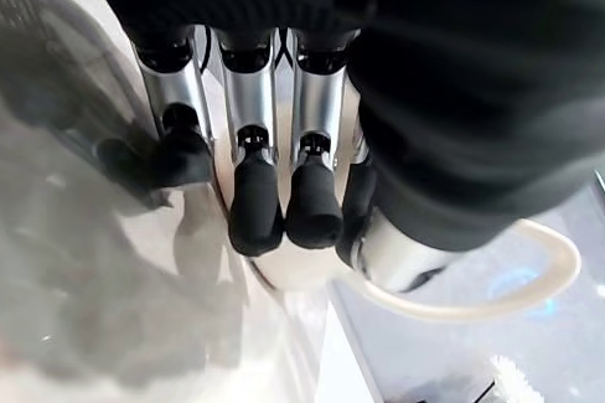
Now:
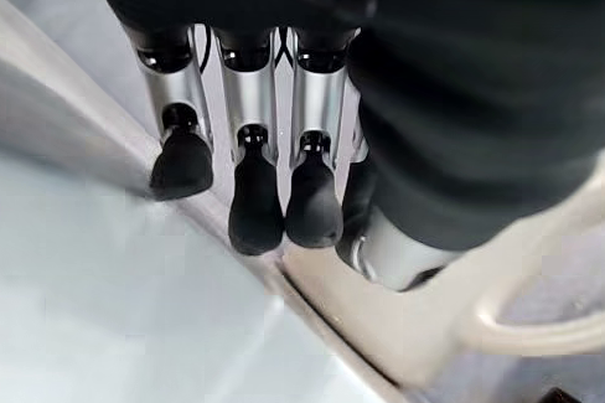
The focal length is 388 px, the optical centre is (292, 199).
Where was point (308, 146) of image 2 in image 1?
on the gripper
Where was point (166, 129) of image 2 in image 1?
on the gripper
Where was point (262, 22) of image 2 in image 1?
on the gripper
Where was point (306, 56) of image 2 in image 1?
on the gripper
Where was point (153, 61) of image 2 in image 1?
on the gripper
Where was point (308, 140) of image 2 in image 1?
on the gripper
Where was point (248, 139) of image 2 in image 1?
on the gripper
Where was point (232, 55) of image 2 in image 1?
on the gripper
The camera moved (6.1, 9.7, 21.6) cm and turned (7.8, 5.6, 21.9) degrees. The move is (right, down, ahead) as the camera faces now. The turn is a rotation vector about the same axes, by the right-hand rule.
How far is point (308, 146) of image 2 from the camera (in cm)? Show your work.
In image 1: it moves with the camera, so can't triangulate
Estimated depth: about 14.2 cm
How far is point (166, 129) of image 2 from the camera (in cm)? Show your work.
In image 1: it moves with the camera, so can't triangulate
Estimated depth: about 13.5 cm
